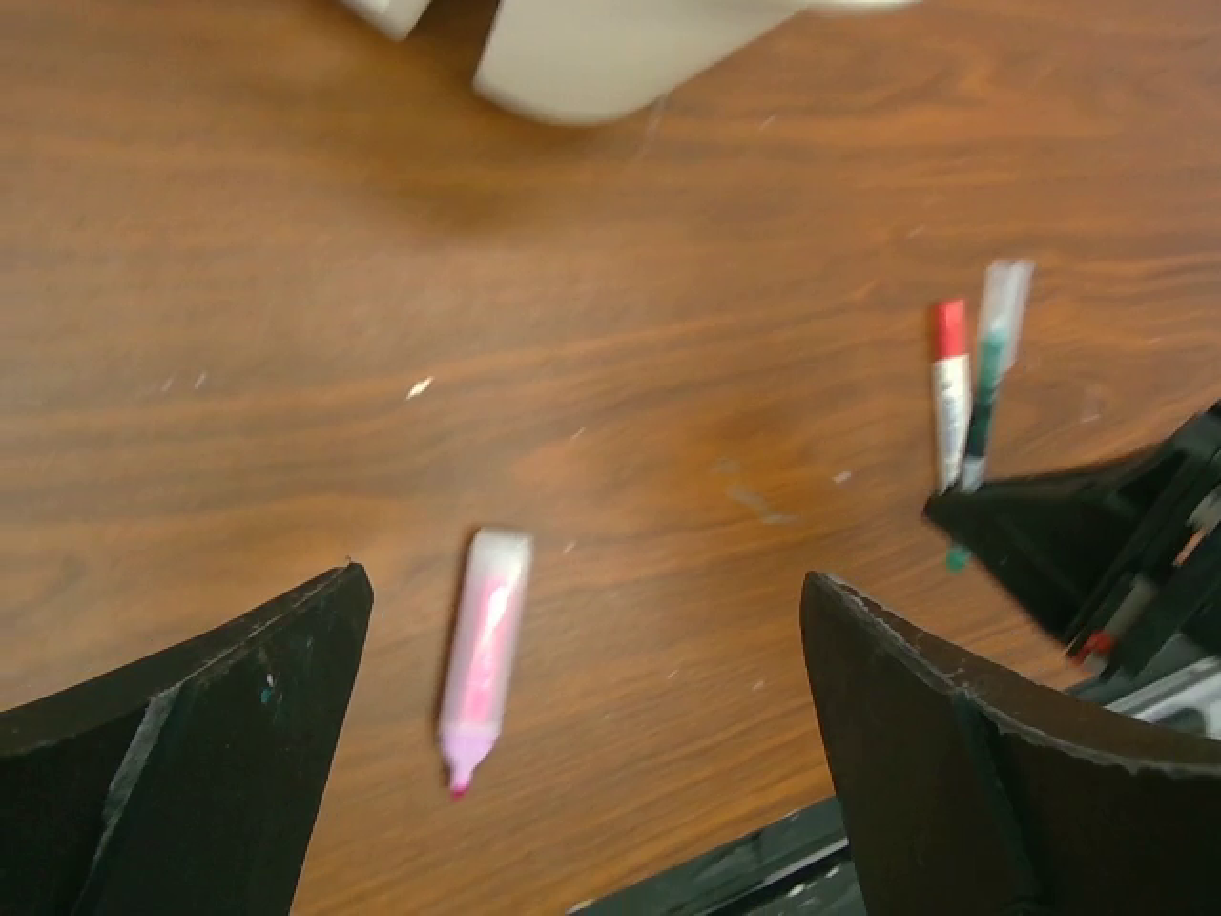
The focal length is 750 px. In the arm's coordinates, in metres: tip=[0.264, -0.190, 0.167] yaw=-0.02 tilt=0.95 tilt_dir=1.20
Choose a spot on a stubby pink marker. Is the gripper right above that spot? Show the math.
Stubby pink marker: pixel (483, 659)
Going straight down, the gripper lands at: (425, 535)
Offset right in the image ≈ 0.019 m
Offset up in the image ≈ -0.047 m
Image right, in the arm's axes = (cos(yaw), sin(yaw)) = (cos(-0.02), sin(-0.02)) = (1.000, -0.020)
Image up, in the arm's axes = (-sin(yaw), cos(yaw)) = (0.020, 1.000)
Move = offset right × image right + offset up × image up = 0.019 × (1.000, -0.020) + (-0.047) × (0.020, 1.000) = (0.018, -0.047) m
Target = tip + move = (0.264, -0.190) + (0.018, -0.047) = (0.282, -0.237) m
Length of the move = √(0.018² + (-0.047)²) = 0.050 m
Lined up (within 0.02 m)? 0.050 ≥ 0.02, so no
